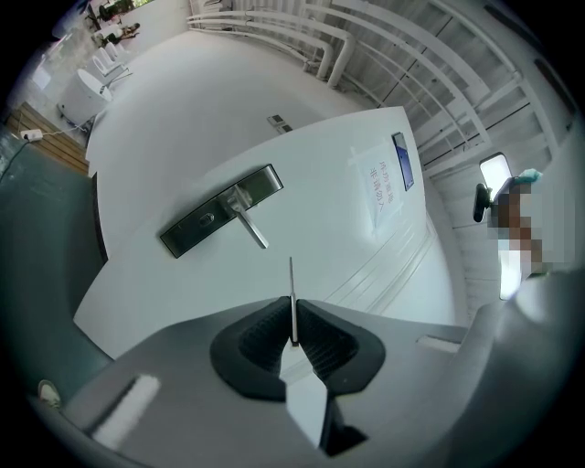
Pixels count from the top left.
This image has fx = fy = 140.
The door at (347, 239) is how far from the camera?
0.468 metres

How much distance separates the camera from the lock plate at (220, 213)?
0.291 metres

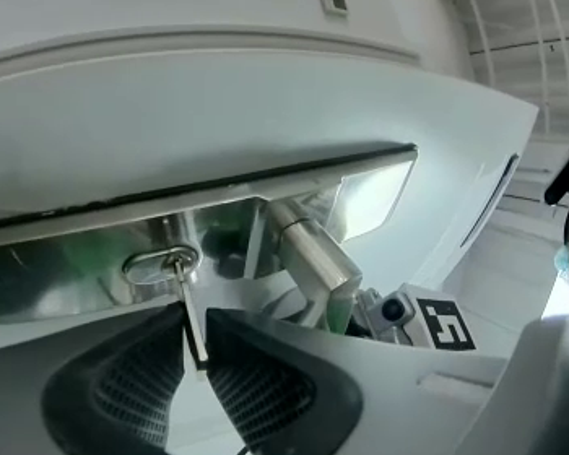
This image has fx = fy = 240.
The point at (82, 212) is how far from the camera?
0.086 metres

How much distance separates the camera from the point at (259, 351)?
0.078 metres

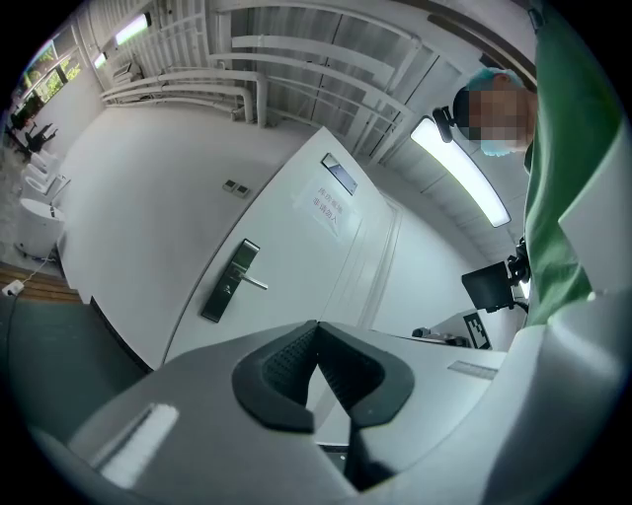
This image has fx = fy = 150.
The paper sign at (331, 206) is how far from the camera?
0.787 metres

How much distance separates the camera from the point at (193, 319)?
0.419 metres

